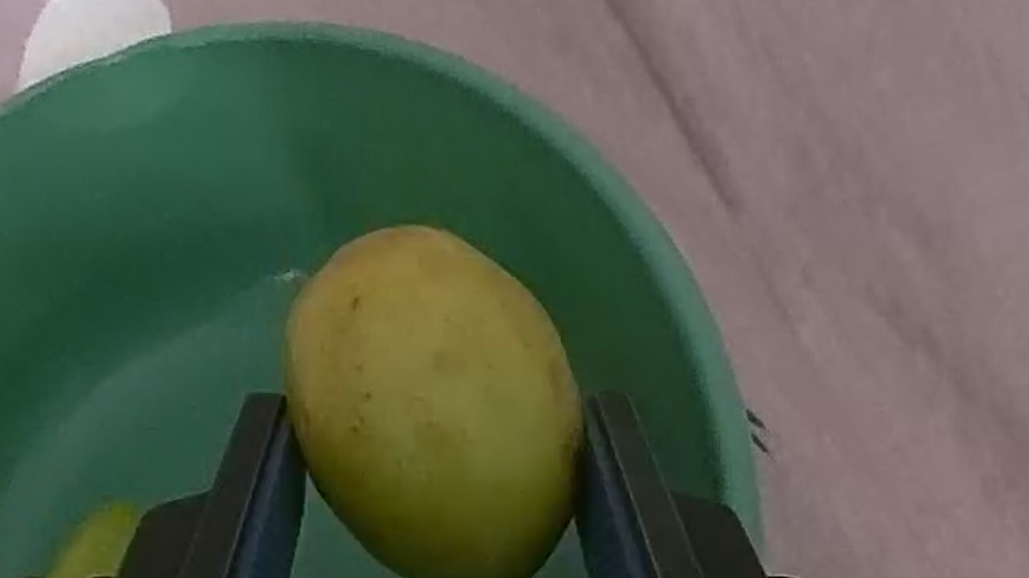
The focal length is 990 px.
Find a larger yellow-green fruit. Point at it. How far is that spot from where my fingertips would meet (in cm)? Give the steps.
Where the fingertips would meet: pixel (446, 435), depth ≈ 12.9 cm
Larger yellow-green fruit: pixel (429, 386), depth ≈ 10.4 cm
Forward = object depth − fingertip depth = 10.4 − 12.9 = -2.5 cm
Right of the fingertips ≈ -0.2 cm
Down from the fingertips ≈ -1.3 cm
Total distance = √(forward² + right² + down²) = √((-2.5)² + (-0.2)² + (-1.3)²) = 2.8 cm
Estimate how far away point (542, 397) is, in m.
0.108
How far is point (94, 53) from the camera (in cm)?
34.1
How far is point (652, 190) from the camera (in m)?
0.262
